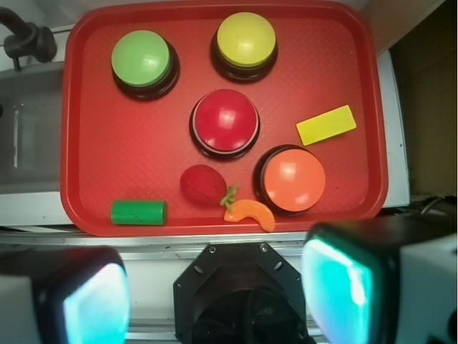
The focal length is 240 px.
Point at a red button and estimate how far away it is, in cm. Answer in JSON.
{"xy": [225, 122], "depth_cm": 26.2}
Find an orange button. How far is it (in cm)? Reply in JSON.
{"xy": [293, 179], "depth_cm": 26.4}
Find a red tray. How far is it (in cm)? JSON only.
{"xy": [143, 179], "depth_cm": 29.1}
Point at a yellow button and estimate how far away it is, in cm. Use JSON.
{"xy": [246, 39], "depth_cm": 26.8}
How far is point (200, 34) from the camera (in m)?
0.306
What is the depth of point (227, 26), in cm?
27.1
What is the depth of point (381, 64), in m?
0.315
